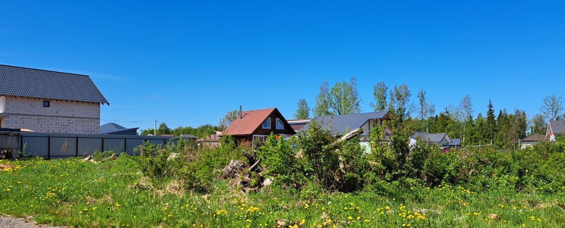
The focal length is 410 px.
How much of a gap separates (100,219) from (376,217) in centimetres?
478

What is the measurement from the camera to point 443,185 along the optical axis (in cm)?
997

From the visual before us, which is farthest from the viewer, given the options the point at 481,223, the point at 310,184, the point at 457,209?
the point at 310,184

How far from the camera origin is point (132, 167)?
15563 mm

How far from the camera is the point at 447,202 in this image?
8.12 metres

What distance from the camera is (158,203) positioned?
27.6ft

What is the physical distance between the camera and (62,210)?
7820mm

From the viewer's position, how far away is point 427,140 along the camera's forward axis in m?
10.7

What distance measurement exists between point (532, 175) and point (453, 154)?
1.90m

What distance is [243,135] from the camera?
45.8 metres

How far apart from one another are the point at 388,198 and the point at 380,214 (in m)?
1.77

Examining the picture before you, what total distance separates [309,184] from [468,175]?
458 centimetres

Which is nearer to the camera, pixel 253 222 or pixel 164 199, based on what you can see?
pixel 253 222

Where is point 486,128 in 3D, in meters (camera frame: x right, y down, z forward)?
(34.82, 2.52, 69.34)

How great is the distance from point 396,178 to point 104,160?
650 inches

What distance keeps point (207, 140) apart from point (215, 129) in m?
44.7

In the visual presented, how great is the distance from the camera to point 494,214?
280 inches

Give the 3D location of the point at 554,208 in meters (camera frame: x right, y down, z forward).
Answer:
(5.17, 1.79, 7.72)

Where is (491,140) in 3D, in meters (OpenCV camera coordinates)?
(35.34, 4.45, 68.57)

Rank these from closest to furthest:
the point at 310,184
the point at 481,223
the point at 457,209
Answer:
the point at 481,223 → the point at 457,209 → the point at 310,184

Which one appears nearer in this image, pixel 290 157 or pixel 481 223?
pixel 481 223

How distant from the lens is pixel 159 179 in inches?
420

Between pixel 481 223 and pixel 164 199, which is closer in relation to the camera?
pixel 481 223
